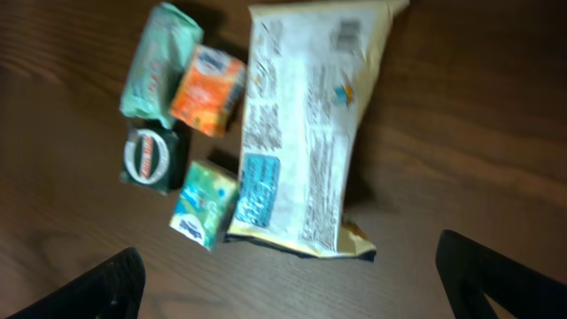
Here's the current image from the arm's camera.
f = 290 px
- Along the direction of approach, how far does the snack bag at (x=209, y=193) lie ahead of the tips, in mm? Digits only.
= 157
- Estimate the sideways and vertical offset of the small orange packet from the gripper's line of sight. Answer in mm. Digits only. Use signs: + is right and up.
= [-65, 18]
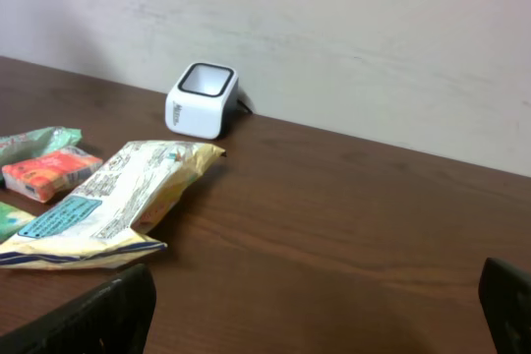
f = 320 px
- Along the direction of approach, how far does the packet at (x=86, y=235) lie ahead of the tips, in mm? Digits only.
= 130
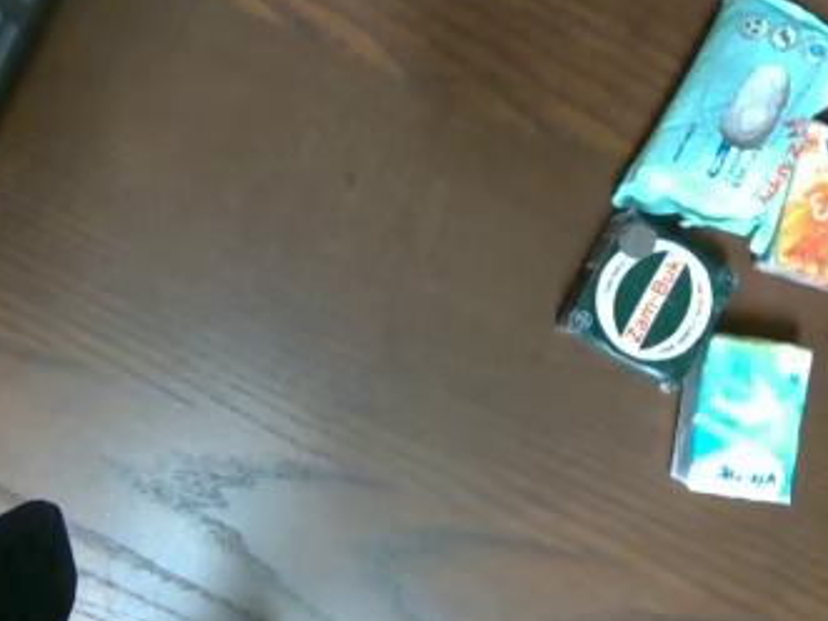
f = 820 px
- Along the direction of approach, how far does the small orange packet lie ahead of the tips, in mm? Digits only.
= 274
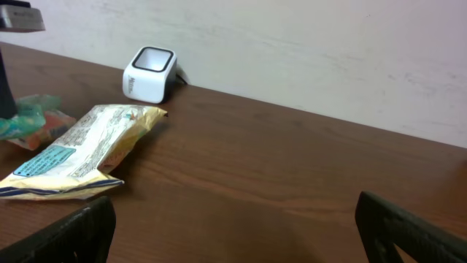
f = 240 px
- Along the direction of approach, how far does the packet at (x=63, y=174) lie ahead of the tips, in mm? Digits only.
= 130
